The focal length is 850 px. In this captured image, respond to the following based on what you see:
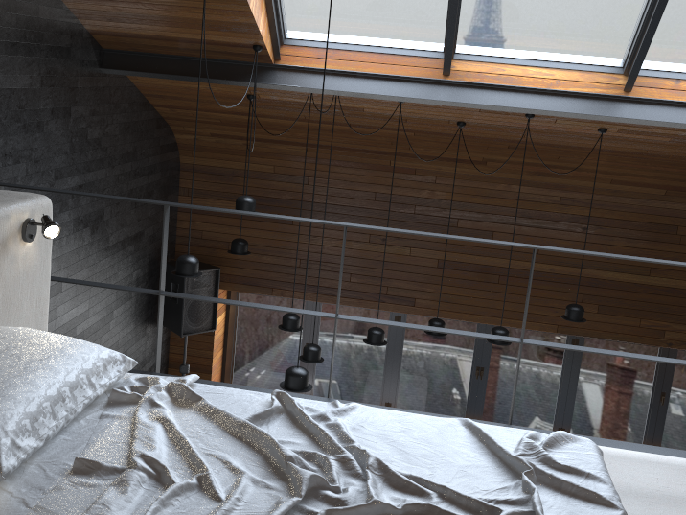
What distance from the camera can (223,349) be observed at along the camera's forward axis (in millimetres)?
9838

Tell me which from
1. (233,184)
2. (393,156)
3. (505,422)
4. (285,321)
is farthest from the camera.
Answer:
(505,422)

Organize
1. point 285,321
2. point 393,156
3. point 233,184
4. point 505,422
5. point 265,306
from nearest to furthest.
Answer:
point 265,306 → point 285,321 → point 393,156 → point 233,184 → point 505,422

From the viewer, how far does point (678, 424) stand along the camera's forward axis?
30.7ft

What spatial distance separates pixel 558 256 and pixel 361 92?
10.9ft

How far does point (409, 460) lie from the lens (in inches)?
91.9

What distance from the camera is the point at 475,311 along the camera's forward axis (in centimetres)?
891

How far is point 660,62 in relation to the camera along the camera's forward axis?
6.22 m

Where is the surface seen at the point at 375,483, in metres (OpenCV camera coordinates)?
(0.08, 0.56, 2.13)

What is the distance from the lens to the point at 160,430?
2.32m

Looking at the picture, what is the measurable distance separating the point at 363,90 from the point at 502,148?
6.22 feet

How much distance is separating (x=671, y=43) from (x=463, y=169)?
270 centimetres

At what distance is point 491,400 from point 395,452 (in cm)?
742

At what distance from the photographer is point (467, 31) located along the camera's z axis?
6223 millimetres

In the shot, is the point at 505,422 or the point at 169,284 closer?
the point at 169,284

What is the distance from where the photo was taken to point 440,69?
6371 mm

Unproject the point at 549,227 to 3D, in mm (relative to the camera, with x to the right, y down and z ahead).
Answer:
(2076, -301, 8640)

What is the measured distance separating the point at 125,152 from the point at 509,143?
340 cm

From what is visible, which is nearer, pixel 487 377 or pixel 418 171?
pixel 418 171

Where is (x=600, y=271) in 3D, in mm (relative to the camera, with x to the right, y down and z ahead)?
(2586, 142, 8668)

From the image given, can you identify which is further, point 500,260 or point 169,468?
point 500,260

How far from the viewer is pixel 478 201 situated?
8671 millimetres

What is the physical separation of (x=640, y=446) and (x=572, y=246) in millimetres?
4641
